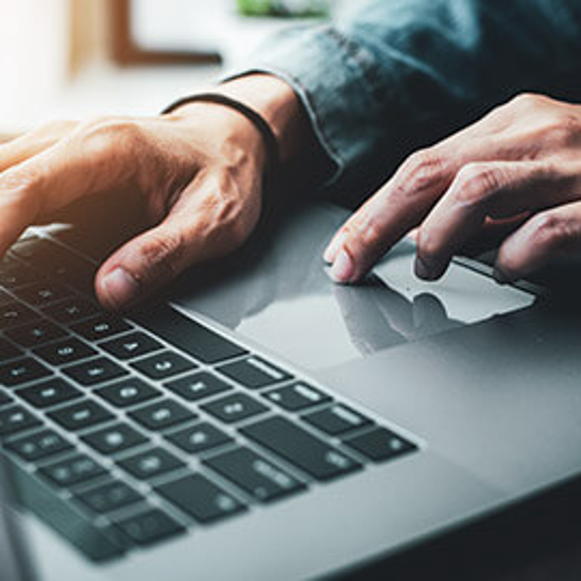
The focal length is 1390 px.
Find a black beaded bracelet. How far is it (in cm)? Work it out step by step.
Pixel: (244, 112)
Endpoints: (194, 93), (278, 149)
Apparent span = √((278 − 194)² + (149 − 93)²) = 101 px
Real span ≈ 5.8 cm
Depth = focal length × real span ÷ apparent span = 1390 × 5.8 ÷ 101 = 79.8 cm
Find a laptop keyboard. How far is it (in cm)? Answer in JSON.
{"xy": [140, 409], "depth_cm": 49.9}
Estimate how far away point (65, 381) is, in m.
0.523
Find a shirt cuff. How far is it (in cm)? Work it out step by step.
Pixel: (326, 91)
Endpoints: (289, 29), (362, 164)
Apparent span = √((362 − 289)² + (164 − 29)²) = 153 px
Real span ≈ 9.5 cm
Depth = focal length × real span ÷ apparent span = 1390 × 9.5 ÷ 153 = 86.3 cm
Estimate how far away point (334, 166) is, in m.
0.859
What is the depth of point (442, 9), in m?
0.939
